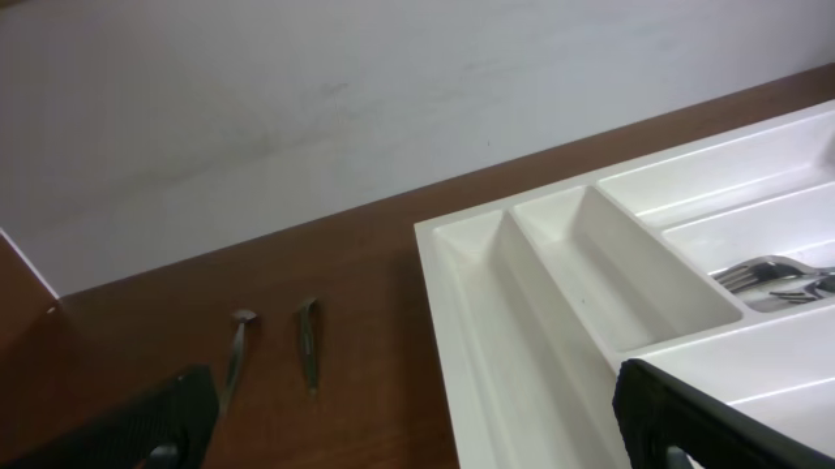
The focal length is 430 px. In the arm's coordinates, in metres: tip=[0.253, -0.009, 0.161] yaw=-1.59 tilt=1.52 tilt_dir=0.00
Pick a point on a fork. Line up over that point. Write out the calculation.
Fork: at (763, 269)
Spot straight below the gripper: below the picture
Error right in the picture ≈ 0.222 m
Error up in the picture ≈ 0.197 m
Picture right, in the arm's axes = (cos(yaw), sin(yaw)) = (cos(-1.59), sin(-1.59)) = (-0.019, -1.000)
Picture up, in the arm's axes = (-sin(yaw), cos(yaw)) = (1.000, -0.019)
Move = error right × picture right + error up × picture up = 0.222 × (-0.019, -1.000) + 0.197 × (1.000, -0.019) = (0.193, -0.226) m
Target = tip + move = (0.253, -0.009) + (0.193, -0.226) = (0.446, -0.235) m
Distance to move = √(0.193² + (-0.226)²) = 0.297 m
Lined up before the move (within 0.02 m)? 0.297 ≥ 0.02, so no
